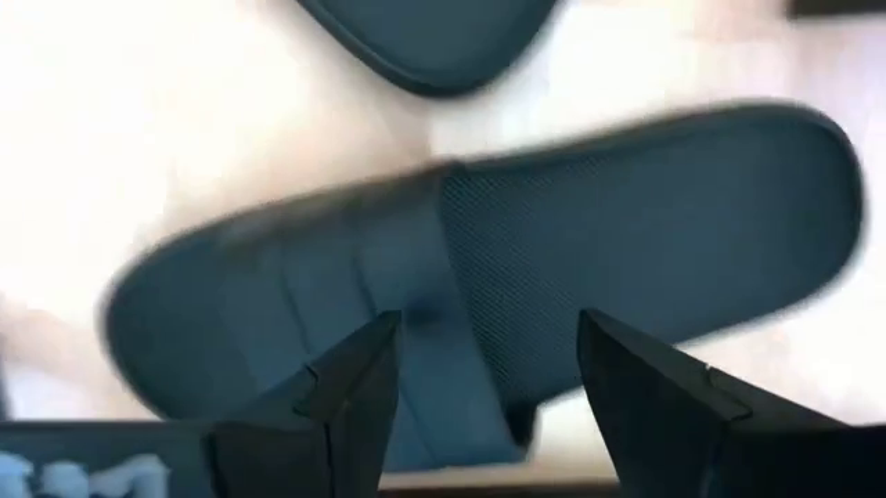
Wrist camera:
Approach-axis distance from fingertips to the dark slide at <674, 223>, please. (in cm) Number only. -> 6.8
